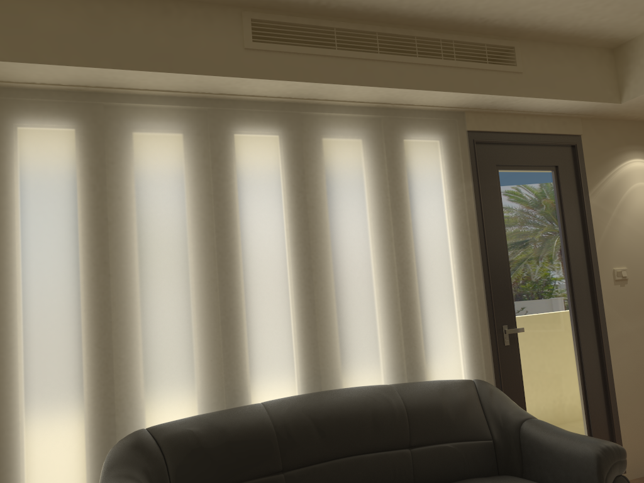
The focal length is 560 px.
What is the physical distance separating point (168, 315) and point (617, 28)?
3316 millimetres

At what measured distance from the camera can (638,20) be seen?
353 centimetres

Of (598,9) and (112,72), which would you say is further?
(598,9)

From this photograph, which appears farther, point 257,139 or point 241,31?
point 257,139

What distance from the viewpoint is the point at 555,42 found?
12.3ft

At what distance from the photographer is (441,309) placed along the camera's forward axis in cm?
350

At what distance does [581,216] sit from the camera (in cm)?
406

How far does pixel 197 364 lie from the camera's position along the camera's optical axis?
295 cm

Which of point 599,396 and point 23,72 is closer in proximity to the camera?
point 23,72

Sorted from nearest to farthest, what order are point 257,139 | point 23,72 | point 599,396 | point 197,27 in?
point 23,72, point 197,27, point 257,139, point 599,396

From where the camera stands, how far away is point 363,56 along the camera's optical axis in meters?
3.21

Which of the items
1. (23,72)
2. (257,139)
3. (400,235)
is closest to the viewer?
(23,72)

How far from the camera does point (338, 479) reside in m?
2.67

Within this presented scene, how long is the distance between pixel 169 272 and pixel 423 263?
1545 millimetres

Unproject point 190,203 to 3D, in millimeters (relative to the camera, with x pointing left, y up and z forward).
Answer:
(715, 208, 3043)

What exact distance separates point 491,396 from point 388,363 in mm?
607

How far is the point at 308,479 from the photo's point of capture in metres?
2.62

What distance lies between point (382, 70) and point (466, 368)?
1898 mm

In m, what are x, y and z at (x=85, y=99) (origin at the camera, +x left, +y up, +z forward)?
(1.24, 0.75, 2.92)

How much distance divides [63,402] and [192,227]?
1.07 m

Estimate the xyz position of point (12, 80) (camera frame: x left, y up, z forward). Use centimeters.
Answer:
(152, 79, 275)

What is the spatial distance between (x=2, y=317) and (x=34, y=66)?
1.20 m

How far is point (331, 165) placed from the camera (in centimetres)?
337
